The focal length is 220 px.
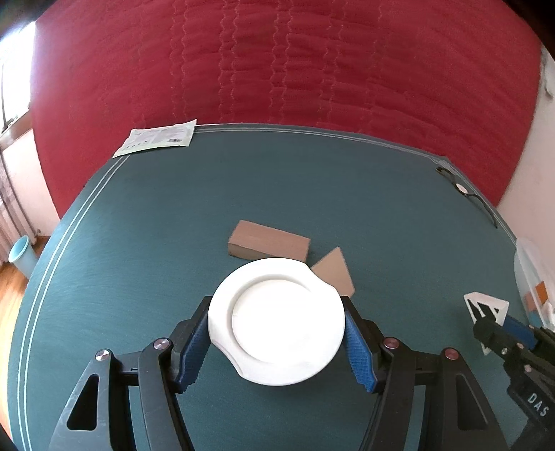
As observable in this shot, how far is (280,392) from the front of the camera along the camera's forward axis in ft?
0.330

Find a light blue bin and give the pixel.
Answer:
(21, 257)

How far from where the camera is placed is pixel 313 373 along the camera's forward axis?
0.266ft

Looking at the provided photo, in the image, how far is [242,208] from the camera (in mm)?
215

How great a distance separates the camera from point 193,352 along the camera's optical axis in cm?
7.3

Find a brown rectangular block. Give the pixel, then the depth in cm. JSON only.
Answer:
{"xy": [268, 241], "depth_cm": 16.6}

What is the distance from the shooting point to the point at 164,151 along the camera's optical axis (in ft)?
0.991

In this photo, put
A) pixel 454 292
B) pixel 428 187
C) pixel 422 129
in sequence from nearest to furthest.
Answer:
1. pixel 454 292
2. pixel 428 187
3. pixel 422 129

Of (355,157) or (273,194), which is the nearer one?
(273,194)

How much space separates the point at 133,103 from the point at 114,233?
34.8 cm

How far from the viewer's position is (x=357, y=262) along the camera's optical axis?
0.585ft

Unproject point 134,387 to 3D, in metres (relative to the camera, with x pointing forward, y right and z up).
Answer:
(0.087, -0.090, -0.098)

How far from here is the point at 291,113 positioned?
0.409 meters

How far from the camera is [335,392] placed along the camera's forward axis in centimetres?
10.1

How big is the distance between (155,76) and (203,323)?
0.468 m

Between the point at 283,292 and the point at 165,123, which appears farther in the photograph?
the point at 165,123

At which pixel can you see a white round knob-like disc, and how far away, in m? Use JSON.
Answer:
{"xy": [277, 323], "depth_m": 0.099}

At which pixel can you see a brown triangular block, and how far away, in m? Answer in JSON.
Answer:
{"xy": [336, 273], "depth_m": 0.146}

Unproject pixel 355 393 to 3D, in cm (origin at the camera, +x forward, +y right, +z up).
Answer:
(10.0, 4.8, -10.2)

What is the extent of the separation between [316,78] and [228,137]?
0.217 meters

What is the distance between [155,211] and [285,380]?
196 mm

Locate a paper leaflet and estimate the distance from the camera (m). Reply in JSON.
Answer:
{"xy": [157, 137], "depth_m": 0.327}
